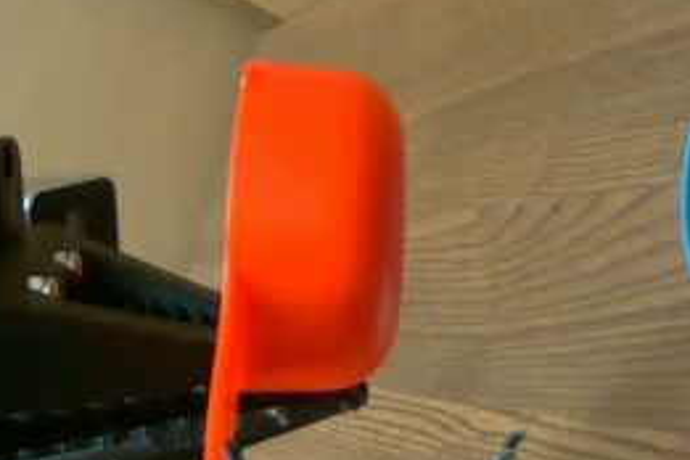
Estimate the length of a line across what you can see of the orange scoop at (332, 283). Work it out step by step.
Actual span ≈ 2.5 cm
Opposite edges: (226, 274), (399, 289)
Span in pixels = √((399 - 226)² + (289 - 274)²) = 174 px
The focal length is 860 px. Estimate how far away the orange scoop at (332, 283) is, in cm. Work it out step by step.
Distance from the camera = focal length × actual span / span in pixels = 860 × 2.5 / 174 = 12.4 cm
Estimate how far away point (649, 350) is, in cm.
39.4
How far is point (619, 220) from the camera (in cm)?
43.7
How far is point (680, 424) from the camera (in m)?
0.367
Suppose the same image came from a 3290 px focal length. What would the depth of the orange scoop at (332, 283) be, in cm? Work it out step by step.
Distance from the camera = focal length × actual span / span in pixels = 3290 × 2.5 / 174 = 47.3 cm
